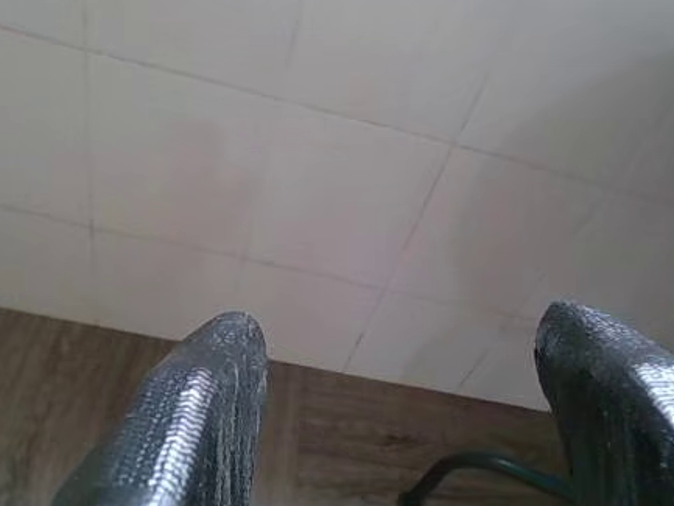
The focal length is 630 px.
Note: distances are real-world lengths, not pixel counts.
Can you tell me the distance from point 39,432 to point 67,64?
465 millimetres

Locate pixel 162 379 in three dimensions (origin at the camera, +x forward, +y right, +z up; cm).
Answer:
(7.3, -2.0, -1.5)

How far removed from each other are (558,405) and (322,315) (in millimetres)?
827

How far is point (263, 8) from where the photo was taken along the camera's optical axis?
1.950ft

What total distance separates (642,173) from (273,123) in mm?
420

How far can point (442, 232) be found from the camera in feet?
2.600

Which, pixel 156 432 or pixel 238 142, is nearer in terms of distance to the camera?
pixel 156 432

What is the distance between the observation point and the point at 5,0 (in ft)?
1.971

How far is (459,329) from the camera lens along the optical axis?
0.926 metres

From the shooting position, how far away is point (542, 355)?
99 mm

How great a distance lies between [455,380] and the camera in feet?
3.363

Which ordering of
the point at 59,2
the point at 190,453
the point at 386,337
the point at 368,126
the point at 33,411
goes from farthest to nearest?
the point at 386,337 → the point at 33,411 → the point at 368,126 → the point at 59,2 → the point at 190,453

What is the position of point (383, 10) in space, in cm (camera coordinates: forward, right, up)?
(59.1, 4.3, 22.3)

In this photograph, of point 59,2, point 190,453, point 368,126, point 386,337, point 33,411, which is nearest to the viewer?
point 190,453

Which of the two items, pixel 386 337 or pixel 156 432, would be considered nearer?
pixel 156 432

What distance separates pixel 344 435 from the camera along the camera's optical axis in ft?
3.091

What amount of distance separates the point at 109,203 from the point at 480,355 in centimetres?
58.0

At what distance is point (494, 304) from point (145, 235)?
1.580 feet

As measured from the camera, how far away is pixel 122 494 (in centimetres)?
5.8

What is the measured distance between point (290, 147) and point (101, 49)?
0.690ft

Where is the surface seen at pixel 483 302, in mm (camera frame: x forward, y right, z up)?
(884, 207, -70)

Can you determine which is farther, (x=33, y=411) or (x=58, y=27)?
(x=33, y=411)

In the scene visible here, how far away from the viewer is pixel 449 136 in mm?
690
